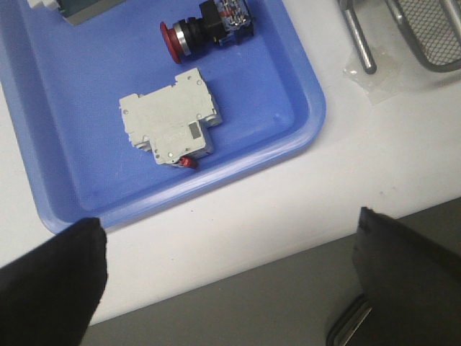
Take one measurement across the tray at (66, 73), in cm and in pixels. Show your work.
Actual size ≈ 27.9 cm
Edges: (11, 116), (324, 116)
Apparent size = 324 − 11 = 313 px
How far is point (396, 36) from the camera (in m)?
0.312
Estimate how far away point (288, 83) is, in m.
0.306
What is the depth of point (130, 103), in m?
0.299
